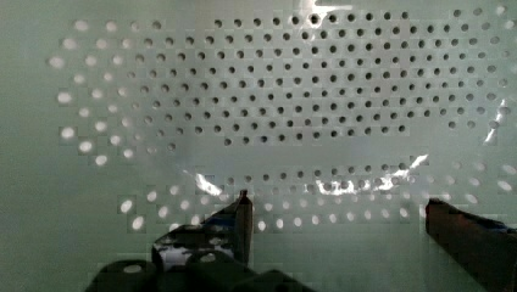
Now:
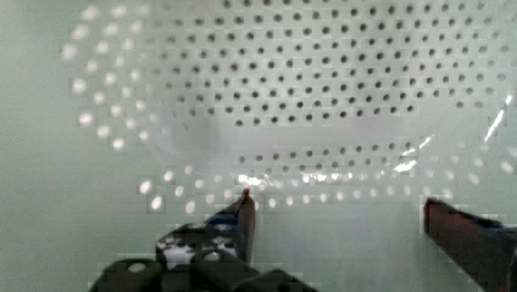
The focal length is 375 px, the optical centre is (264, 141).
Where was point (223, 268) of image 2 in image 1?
on the gripper
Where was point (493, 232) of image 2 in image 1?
on the gripper
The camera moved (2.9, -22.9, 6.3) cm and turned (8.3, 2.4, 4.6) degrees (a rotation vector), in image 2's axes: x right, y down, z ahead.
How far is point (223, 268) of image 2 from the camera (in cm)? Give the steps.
Match in image 1: it moves with the camera, so can't triangulate
Depth ≈ 9.8 cm
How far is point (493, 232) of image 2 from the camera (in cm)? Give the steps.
Match in image 1: it moves with the camera, so can't triangulate
Depth ≈ 12.5 cm
